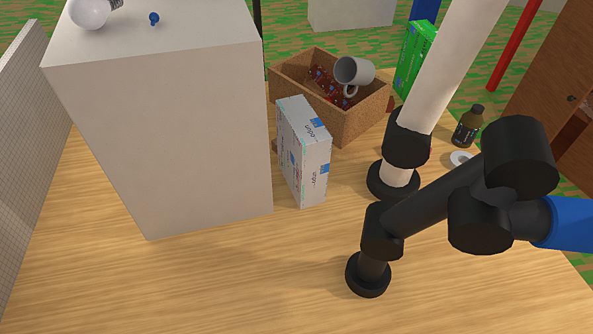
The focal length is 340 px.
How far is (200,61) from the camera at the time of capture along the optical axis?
474mm

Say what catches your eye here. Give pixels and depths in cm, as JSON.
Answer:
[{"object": "mug", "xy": [349, 71], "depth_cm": 97.0}, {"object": "bottle", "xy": [468, 126], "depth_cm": 88.7}, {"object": "box", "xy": [302, 150], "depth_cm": 65.0}]

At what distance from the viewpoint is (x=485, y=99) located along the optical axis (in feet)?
7.175

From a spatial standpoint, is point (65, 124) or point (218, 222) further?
point (65, 124)

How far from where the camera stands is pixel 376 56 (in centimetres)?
253.4

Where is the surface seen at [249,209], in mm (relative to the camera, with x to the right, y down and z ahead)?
(-104, 95, 754)

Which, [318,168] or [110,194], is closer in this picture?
[318,168]

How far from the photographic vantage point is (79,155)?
90.8cm

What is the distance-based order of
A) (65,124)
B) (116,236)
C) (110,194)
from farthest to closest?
(65,124)
(110,194)
(116,236)

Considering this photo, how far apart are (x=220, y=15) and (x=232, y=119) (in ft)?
0.530

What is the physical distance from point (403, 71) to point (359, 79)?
23.0 cm

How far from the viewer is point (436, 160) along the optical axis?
908 mm

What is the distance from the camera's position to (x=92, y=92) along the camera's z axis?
463 mm

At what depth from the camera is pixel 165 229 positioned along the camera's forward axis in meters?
0.724

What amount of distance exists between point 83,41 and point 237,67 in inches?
8.38

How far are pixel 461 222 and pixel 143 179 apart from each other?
1.675 feet

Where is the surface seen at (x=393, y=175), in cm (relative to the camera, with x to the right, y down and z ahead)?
(22.2, 1.9, 77.4)

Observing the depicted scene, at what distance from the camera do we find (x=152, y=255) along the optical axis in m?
0.714
